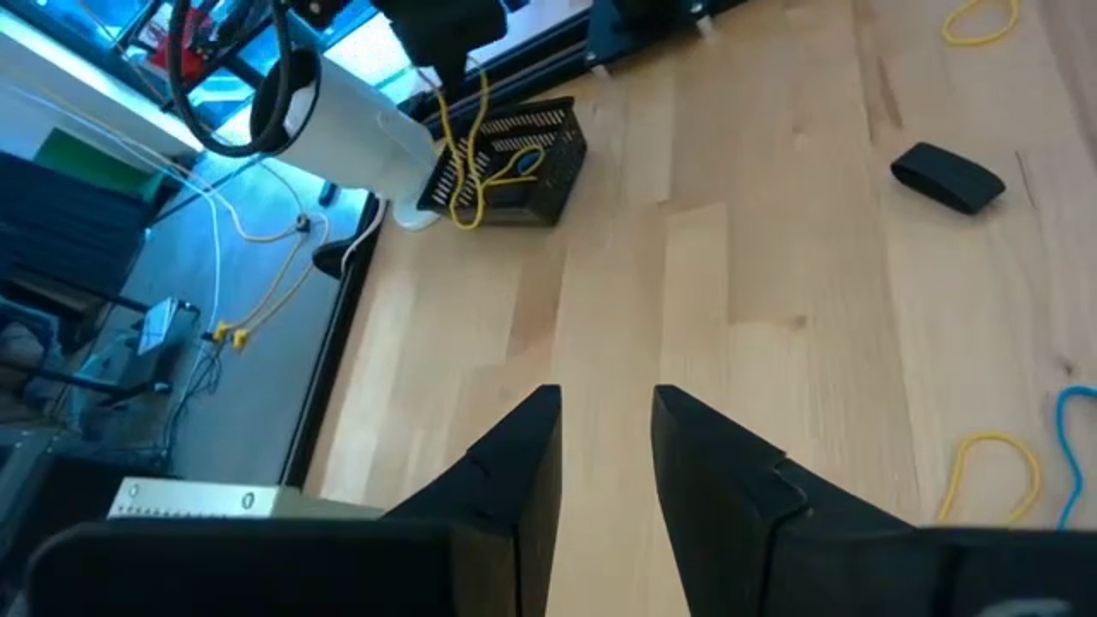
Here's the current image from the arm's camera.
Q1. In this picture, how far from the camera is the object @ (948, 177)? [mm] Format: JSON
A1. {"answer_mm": 301}

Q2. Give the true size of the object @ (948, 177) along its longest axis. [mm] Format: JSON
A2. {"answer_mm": 52}

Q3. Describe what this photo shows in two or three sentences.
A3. A gripper with two dark jaws points over a light wooden tabletop. On the table are a dark basket, a small black object and pieces of cord. To the left, beyond the table edge, cables run across the floor in a cluttered room.

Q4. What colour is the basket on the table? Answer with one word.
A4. Black

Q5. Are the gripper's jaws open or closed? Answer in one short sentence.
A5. The gripper's jaws are open, with a gap between them.

